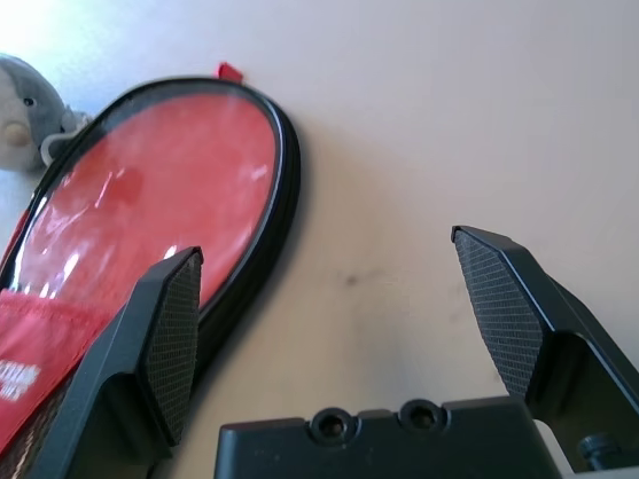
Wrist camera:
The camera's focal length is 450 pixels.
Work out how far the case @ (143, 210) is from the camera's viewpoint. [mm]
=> 243 millimetres
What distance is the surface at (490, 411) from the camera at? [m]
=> 0.064 metres
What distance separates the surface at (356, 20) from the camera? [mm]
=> 270 millimetres
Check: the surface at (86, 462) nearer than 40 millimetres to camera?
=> no
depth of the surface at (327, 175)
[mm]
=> 232 millimetres
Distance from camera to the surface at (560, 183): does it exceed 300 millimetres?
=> no
